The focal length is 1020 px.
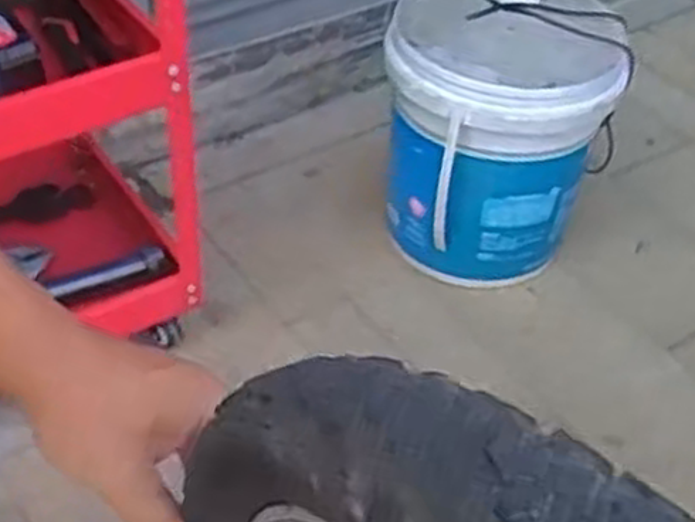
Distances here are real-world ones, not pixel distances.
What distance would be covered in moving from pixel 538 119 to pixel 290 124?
0.508m

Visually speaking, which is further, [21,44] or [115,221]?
[115,221]

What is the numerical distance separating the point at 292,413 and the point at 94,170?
1.132 meters

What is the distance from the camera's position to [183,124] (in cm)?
106.8

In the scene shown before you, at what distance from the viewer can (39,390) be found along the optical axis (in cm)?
41.2

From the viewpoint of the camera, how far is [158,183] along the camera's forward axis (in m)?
1.458

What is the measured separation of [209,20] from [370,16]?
0.262m

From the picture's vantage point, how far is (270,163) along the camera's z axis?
1528 mm

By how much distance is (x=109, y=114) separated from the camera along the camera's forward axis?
958 mm

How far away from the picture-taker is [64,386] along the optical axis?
41.5 centimetres

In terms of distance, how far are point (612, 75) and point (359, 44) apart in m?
0.547

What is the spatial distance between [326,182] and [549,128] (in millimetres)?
446

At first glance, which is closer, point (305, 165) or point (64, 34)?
point (64, 34)

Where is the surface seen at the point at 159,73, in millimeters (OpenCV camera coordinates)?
(-180, -179, 974)

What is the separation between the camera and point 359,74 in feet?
5.289

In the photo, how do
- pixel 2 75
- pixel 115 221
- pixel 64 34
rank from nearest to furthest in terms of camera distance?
pixel 2 75
pixel 64 34
pixel 115 221

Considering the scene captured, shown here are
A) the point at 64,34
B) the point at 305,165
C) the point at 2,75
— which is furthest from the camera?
the point at 305,165

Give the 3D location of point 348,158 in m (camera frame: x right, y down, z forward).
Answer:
(0.000, -0.152, 1.513)

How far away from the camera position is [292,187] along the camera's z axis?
4.973 feet

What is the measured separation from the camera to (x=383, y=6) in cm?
159.0

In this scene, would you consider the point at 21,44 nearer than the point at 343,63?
Yes

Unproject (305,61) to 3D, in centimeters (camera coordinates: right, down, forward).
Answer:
(-6.4, -30.3, 156.2)

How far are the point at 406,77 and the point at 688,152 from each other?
22.67 inches
